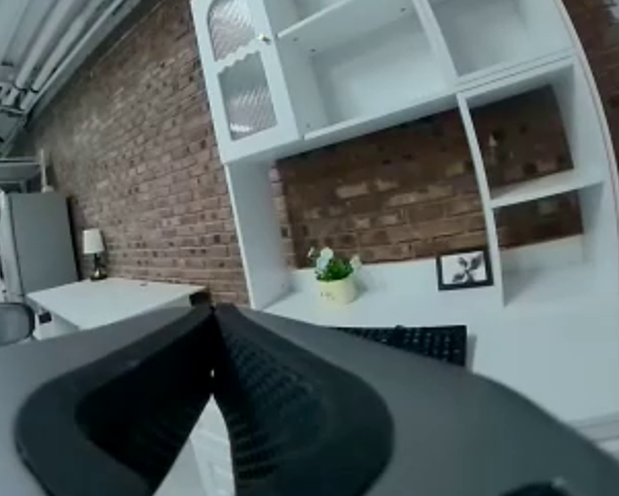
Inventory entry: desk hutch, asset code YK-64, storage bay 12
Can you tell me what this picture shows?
A tilted view past dark gripper fingers shows a white desk with a shelving unit, a potted plant, a framed picture and a black keyboard, with another white table and a lamp further back.

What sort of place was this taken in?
It is an indoor room with brick walls and white furniture.

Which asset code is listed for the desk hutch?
YK-64

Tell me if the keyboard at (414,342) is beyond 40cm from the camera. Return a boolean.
true

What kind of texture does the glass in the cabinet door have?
A rippled, wavy texture

